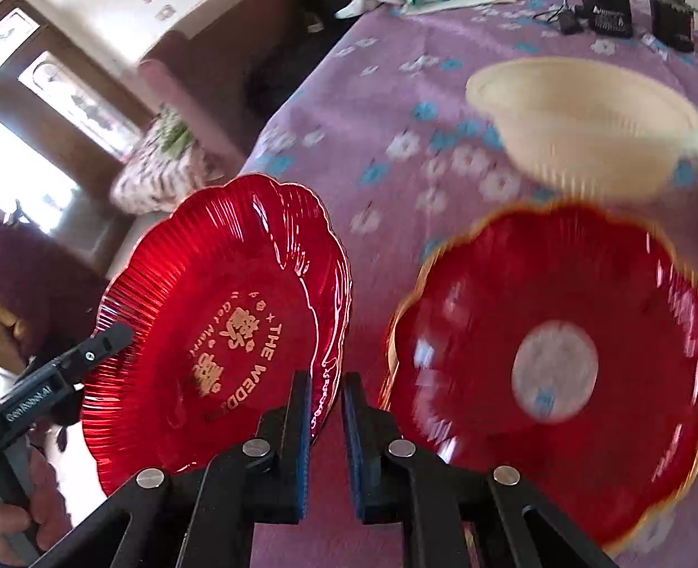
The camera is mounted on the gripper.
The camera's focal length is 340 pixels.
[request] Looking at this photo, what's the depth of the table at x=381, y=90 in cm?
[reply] Around 30.0 centimeters
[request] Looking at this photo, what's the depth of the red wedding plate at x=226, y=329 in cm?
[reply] Around 20.2 centimeters
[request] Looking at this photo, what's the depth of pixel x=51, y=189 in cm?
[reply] Around 192.6 centimeters
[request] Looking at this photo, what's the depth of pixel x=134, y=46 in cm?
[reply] Around 186.7 centimeters
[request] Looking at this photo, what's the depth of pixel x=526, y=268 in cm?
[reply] Around 15.7 centimeters
